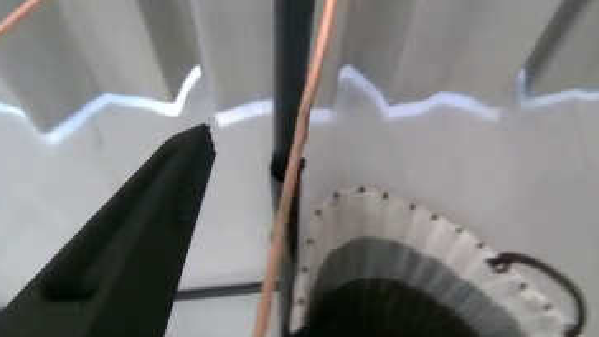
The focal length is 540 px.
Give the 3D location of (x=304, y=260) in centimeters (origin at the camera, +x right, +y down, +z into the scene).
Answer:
(0.9, 11.6, 68.7)

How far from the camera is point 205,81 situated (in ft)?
4.232

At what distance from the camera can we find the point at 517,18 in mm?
1054

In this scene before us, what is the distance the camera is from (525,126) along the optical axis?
1326mm

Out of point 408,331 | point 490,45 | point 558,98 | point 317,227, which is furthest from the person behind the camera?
point 558,98

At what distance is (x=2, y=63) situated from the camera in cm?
103.9

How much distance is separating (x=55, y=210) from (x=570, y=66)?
4.034ft

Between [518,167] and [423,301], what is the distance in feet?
1.664

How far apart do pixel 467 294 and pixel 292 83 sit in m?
0.641

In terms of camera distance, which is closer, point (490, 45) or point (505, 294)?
point (505, 294)

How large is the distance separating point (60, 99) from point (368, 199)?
0.766 metres

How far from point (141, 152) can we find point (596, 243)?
1.072m

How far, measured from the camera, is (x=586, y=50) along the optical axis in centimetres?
120.5

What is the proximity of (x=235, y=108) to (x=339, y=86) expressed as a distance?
255 mm

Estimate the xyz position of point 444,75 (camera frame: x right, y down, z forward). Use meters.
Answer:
(0.350, -0.223, 1.239)

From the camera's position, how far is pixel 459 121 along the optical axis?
1.319 meters

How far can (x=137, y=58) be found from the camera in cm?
113.3

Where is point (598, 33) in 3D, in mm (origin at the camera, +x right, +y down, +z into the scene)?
(697, -314, 1149)

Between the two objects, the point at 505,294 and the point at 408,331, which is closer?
the point at 505,294

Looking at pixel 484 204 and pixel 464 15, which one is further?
pixel 484 204

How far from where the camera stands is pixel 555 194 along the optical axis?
48.84 inches

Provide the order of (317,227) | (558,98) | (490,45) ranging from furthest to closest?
(558,98), (490,45), (317,227)

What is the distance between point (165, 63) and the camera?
115.3cm
